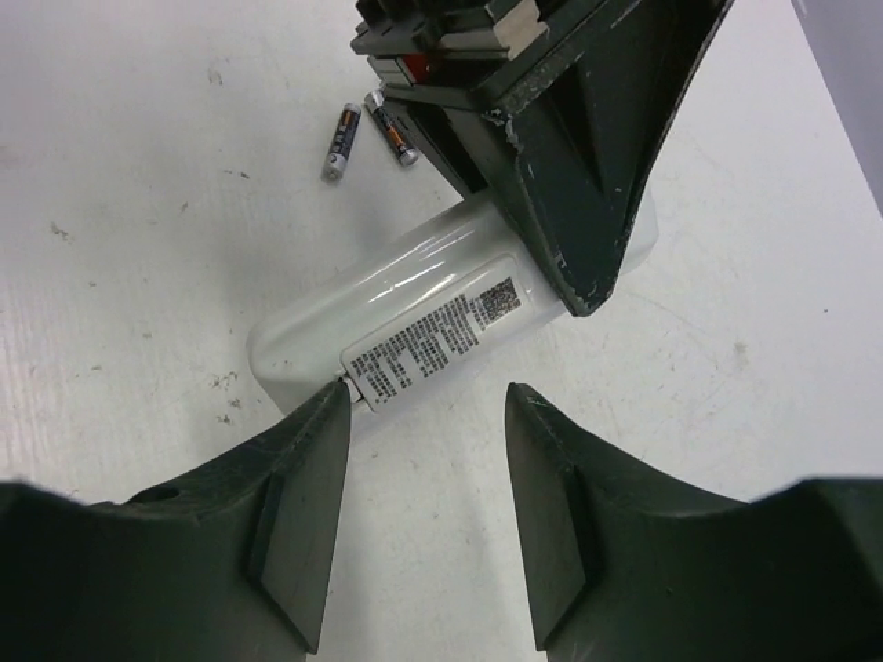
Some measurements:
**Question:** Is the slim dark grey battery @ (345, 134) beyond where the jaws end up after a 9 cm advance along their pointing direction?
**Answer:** yes

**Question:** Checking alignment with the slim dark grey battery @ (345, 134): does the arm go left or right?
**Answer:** Left, I think.

